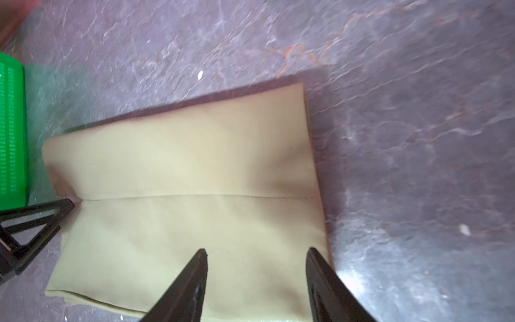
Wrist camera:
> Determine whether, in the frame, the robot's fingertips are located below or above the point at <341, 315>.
above
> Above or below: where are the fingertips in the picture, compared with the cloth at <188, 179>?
below
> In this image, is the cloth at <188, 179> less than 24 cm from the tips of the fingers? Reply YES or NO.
YES
